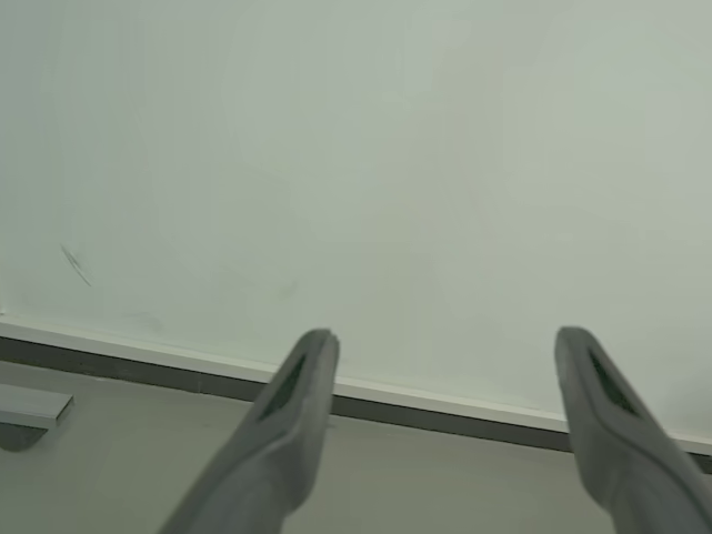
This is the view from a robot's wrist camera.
Not the pixel distance, the real one: how far is the point at <1, 433> from the point at <659, 222>?
about 828 millimetres

Relative to the camera, is the point at <154, 396> nearer than the point at <618, 234>? (yes/no)
no

Judge whether the point at <494, 292> lies more than 1500 millimetres away from the camera. (yes/no)
no

How much is the distance from the point at <494, 292> to the point at <618, 234>?
about 172 millimetres

I want to know how far the point at <653, 389> is from the camera.
about 747 millimetres

